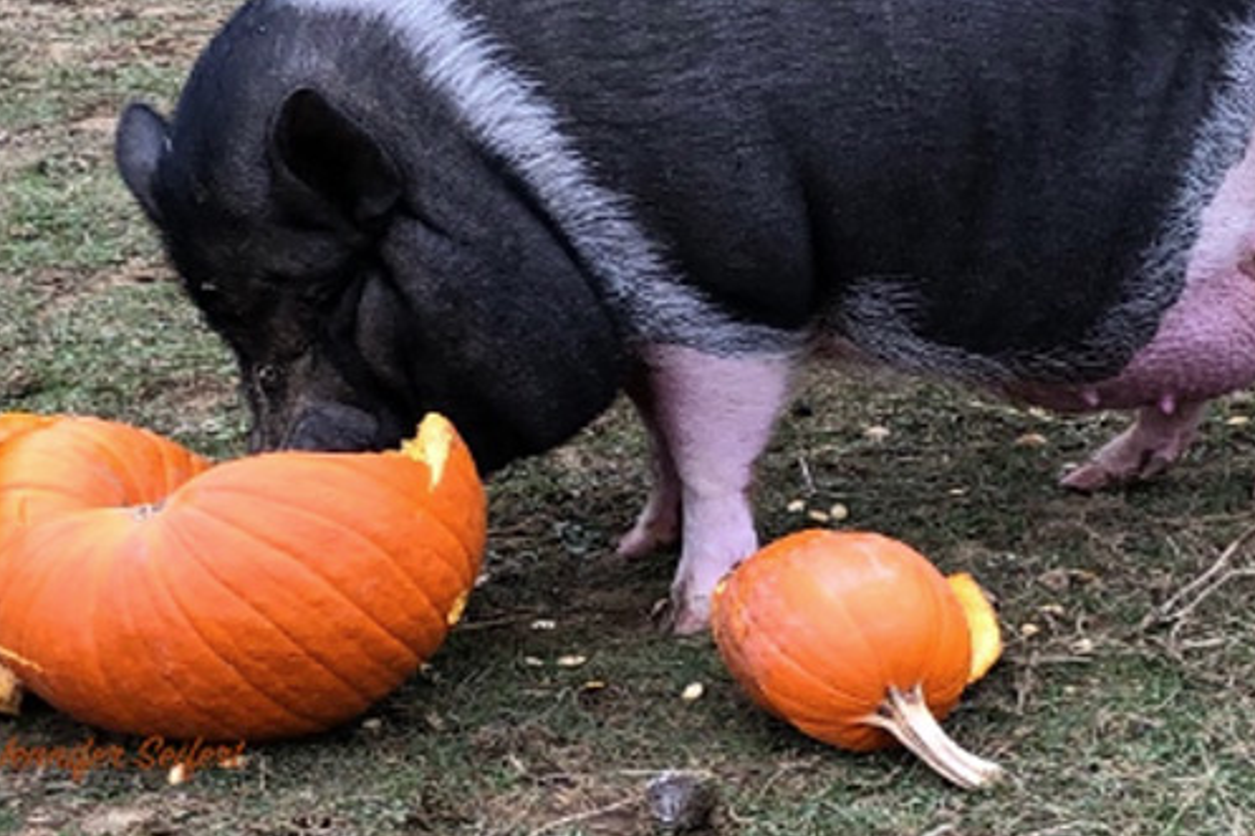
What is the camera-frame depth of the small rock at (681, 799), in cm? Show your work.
Edge pixels: (643, 801), (719, 801)
Physical size parallel to the image plane ≈ 9.3 cm
Apparent size = 719 − 643 = 76 px
Focal length ≈ 2660 px
Distance from the camera = focal length × physical size / apparent size = 2660 × 9.3 / 76 = 325.5 cm
